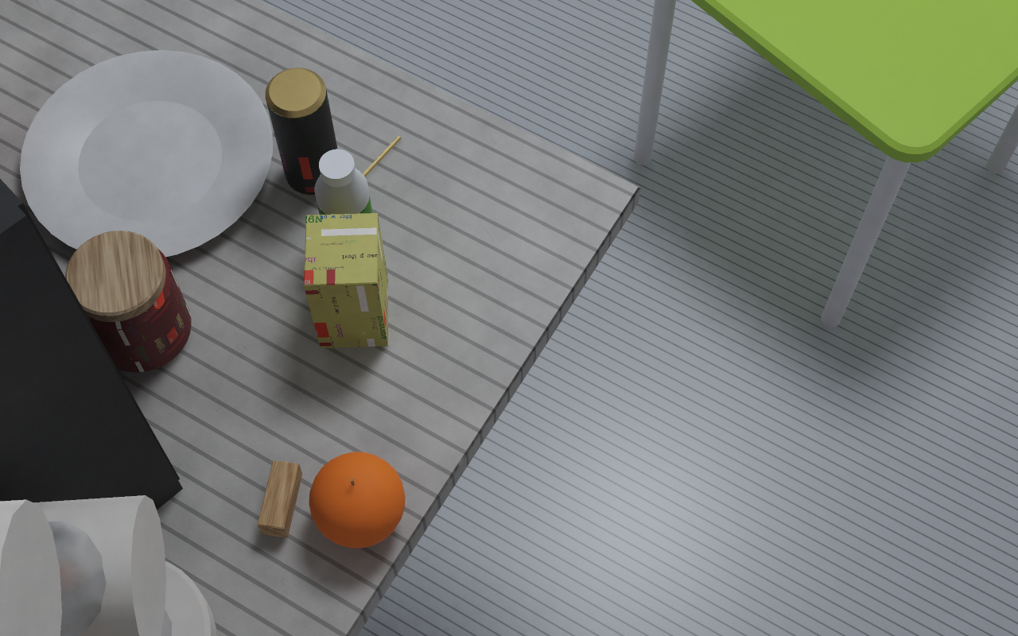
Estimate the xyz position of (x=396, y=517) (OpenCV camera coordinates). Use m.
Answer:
(-0.091, 0.161, 1.177)

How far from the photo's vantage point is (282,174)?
4.526 ft

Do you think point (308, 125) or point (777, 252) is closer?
point (308, 125)

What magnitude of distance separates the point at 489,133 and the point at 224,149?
0.831ft

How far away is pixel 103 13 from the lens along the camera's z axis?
4.814 feet

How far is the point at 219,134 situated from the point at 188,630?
491mm

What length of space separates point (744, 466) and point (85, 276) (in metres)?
1.067

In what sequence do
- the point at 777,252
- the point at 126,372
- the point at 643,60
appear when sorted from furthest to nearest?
the point at 643,60 > the point at 777,252 > the point at 126,372

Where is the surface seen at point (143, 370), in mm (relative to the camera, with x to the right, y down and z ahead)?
(-321, 46, 1276)

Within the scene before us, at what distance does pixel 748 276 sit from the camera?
213.1 cm

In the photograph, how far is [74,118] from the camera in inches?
54.98

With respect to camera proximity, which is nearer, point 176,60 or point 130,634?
point 130,634

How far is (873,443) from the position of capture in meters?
2.011

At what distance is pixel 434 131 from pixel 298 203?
0.149 metres

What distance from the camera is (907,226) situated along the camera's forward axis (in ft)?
7.116

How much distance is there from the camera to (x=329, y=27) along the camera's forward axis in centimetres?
234.0

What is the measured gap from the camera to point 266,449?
1252 mm
